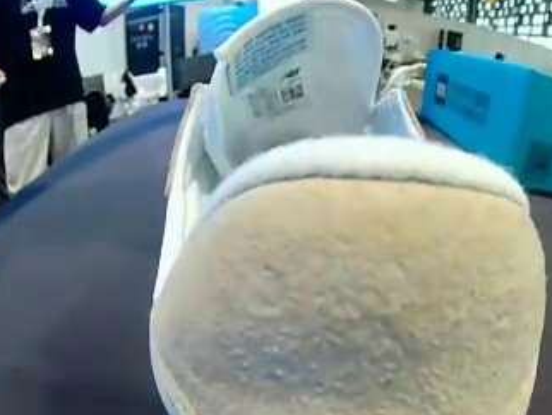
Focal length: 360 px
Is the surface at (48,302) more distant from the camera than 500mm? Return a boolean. false
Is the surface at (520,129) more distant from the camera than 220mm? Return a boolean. true
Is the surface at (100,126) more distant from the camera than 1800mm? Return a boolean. true
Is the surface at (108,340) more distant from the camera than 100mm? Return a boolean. true
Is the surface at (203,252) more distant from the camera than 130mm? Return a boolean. false
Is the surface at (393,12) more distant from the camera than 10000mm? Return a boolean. false
